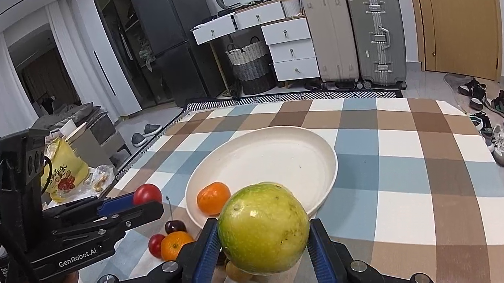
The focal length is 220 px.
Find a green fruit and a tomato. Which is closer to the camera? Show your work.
Green fruit: pixel (263, 226), depth ≈ 9.6 cm
Tomato: pixel (147, 192), depth ≈ 17.5 cm
Comparison: 9.6 < 17.5
Closer: green fruit
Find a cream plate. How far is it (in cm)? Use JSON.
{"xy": [289, 156], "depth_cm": 40.2}
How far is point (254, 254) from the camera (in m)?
0.095
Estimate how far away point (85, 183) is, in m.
0.843
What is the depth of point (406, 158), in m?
0.312
